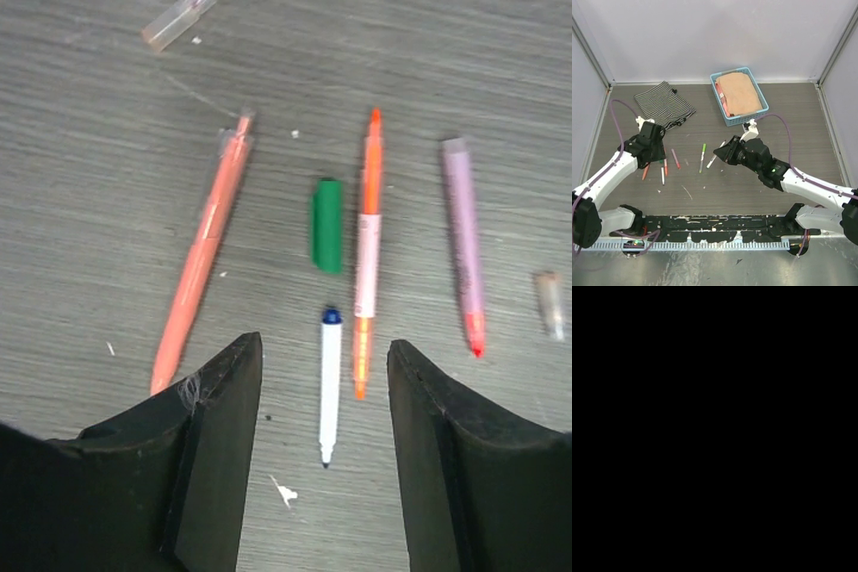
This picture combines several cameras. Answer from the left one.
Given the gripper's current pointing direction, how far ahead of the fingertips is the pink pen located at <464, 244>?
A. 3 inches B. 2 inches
A. 3 inches
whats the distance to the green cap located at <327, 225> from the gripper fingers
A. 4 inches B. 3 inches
B. 3 inches
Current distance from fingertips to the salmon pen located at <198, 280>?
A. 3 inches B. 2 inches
A. 3 inches
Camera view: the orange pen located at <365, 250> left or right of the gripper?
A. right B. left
A. right
